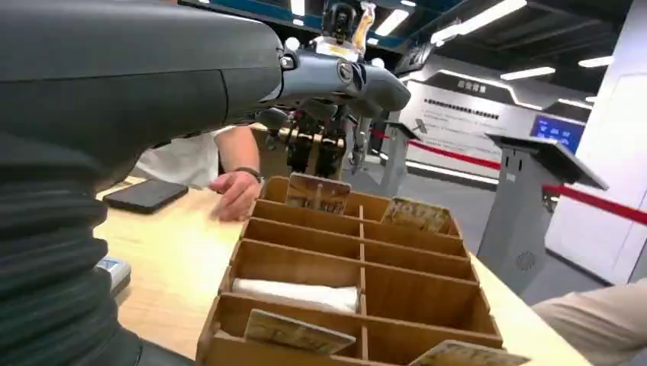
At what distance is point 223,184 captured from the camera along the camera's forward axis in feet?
1.684
